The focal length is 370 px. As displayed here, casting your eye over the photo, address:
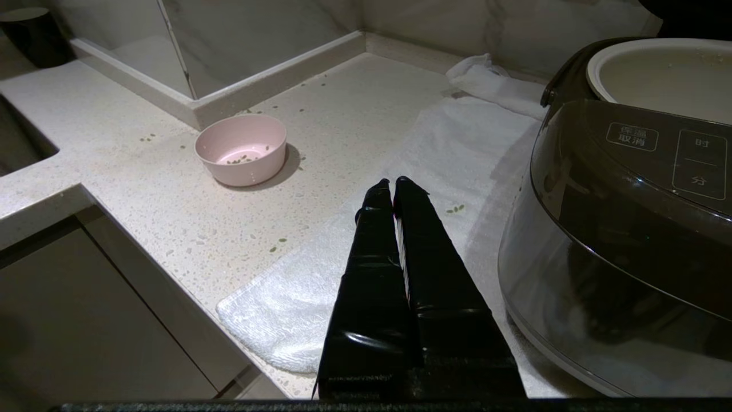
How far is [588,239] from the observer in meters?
0.190

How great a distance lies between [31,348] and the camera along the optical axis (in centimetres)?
55.6

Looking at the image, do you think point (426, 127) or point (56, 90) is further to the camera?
point (56, 90)

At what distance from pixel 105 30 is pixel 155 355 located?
0.628 m

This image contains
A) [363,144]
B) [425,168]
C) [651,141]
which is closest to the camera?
[651,141]

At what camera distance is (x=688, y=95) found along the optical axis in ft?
1.188

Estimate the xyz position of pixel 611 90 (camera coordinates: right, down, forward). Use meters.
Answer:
(0.235, -0.116, 0.348)

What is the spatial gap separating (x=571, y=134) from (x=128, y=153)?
58.0 centimetres

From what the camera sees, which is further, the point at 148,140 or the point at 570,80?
the point at 148,140

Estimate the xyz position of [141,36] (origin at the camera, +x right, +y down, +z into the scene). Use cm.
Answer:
(-34.7, -26.9, 55.7)

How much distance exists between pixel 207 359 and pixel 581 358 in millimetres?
881

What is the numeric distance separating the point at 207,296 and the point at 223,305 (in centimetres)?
3.6

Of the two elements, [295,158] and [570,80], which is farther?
[295,158]

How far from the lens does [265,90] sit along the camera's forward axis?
0.642m

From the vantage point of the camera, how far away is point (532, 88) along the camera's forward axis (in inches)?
22.47

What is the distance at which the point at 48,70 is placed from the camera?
763 millimetres

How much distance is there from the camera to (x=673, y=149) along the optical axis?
0.175 meters

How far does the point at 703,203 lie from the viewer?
0.504 ft

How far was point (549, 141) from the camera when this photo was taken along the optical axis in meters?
0.219

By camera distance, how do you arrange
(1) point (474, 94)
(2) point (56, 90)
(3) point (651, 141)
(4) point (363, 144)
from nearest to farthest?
1. (3) point (651, 141)
2. (4) point (363, 144)
3. (1) point (474, 94)
4. (2) point (56, 90)

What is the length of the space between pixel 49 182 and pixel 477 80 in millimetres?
644

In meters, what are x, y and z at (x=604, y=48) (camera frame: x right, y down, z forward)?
(0.233, -0.159, 0.354)

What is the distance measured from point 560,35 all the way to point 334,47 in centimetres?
40.6
